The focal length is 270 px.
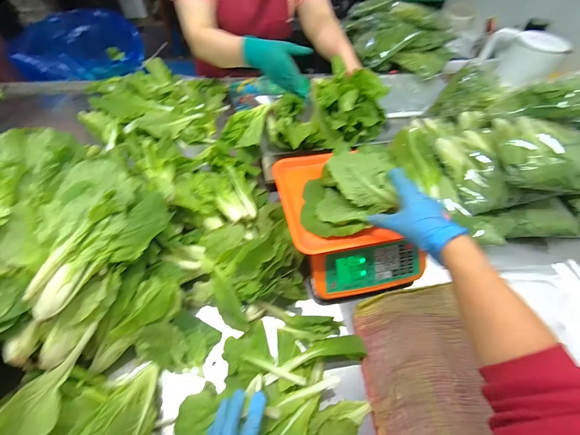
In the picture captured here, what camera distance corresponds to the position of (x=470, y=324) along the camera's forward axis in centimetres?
32.6

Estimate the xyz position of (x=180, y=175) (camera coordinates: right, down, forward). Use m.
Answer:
(-0.227, -0.088, 0.567)

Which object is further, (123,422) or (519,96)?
(519,96)

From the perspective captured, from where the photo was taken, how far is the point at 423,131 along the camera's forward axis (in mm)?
773

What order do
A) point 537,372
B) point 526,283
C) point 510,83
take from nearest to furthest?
point 537,372 → point 526,283 → point 510,83

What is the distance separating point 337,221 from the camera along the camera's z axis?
0.471 m

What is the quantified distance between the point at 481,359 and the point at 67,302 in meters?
0.529

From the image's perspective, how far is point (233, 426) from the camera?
1.210ft

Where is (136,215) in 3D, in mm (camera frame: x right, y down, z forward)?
(-245, -4, 435)

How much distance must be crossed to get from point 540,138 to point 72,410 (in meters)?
0.958

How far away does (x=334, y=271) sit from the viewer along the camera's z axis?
51.0 cm

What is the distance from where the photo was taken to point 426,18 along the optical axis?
1021 millimetres

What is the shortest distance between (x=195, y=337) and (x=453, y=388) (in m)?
0.436

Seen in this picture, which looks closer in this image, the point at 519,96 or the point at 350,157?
the point at 350,157

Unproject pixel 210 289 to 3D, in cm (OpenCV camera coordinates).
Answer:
(-14.4, 13.2, 49.8)

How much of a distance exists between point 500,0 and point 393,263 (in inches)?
51.03

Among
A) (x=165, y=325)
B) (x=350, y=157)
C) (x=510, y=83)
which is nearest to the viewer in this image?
(x=165, y=325)

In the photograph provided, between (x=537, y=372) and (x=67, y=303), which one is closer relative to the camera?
(x=537, y=372)

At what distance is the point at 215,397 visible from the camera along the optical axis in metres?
0.417

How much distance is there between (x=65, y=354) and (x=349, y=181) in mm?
509

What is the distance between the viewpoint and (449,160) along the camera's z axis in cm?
66.0

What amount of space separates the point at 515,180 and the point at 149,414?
78.3 centimetres

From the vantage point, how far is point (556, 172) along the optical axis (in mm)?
556
